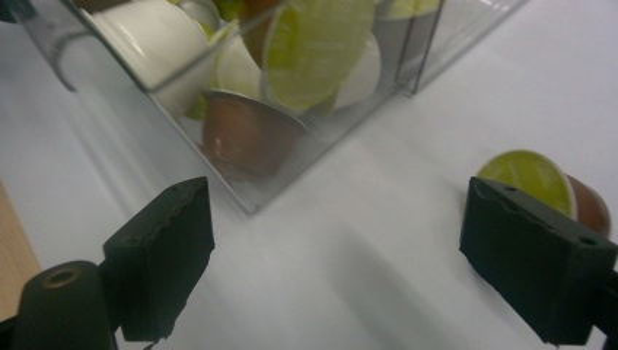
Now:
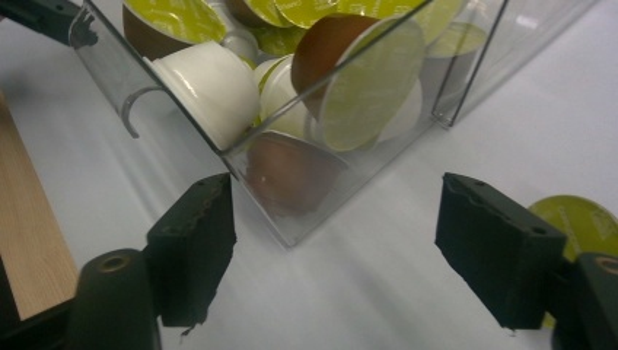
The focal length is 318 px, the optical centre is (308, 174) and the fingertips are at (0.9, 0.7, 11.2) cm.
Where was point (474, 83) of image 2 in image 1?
[433, 47]
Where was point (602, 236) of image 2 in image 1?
[545, 186]
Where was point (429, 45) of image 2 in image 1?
[382, 4]
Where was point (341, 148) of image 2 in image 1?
[293, 105]
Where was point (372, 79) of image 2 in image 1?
[317, 28]
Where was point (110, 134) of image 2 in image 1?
[67, 111]
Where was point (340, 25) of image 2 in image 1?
out of view
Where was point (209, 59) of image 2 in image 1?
[155, 14]
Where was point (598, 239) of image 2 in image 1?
[542, 189]
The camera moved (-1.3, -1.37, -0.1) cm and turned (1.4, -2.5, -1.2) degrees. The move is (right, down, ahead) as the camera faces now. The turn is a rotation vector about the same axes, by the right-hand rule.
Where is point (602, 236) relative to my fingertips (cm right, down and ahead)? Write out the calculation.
Same point in image 1: (545, 186)
Lens distortion: small
Without the rotation = (545, 186) rotated by (-1.4, 2.5, 1.2) degrees = (567, 200)
Shift in y = 200 − 236 = -36 px
Pixels from centre = 200 − 174 = 26 px
Depth = (focal length × move down − pixels from centre × move ahead) / shift = (318 × (-1.37) − 26 × (-0.1)) / (-36) = (-435.66 − (-2.6)) / (-36) = -433.06 / (-36) = 12.0 cm
Right of the camera = (x − centre x) × depth / focal length = (602 − 308) × 12.0 / 318 = 11.1 cm
Down from the camera = (y − centre y) × depth / focal length = (236 − 174) × 12.0 / 318 = 2.3 cm
Offset = (right, down, depth) − fingertips = (11.1, 2.3, 12.0) − (0.9, 0.7, 11.2) = (10.2, 1.6, 0.8) cm
If I closed now, would that point be between the fingertips? no
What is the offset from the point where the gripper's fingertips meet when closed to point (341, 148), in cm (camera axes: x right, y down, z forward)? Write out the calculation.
Same point in image 1: (293, 105)
Lens distortion: small
Without the rotation = (293, 105) rotated by (-1.4, 2.5, 1.2) degrees = (308, 113)
Shift in y = 113 − 148 = -35 px
Pixels from centre = 113 − 174 = -61 px
Depth = (focal length × move down − pixels from centre × move ahead) / shift = (318 × (-1.37) − (-61) × (-0.1)) / (-35) = (-435.66 − 6.1) / (-35) = -441.76 / (-35) = 12.6 cm
Right of the camera = (x − centre x) × depth / focal length = (341 − 308) × 12.6 / 318 = 1.3 cm
Down from the camera = (y − centre y) × depth / focal length = (148 − 174) × 12.6 / 318 = -1.0 cm
Offset = (right, down, depth) − fingertips = (1.3, -1.0, 12.6) − (0.9, 0.7, 11.2) = (0.4, -1.7, 1.4) cm
If I closed now, would that point be between the fingertips? no
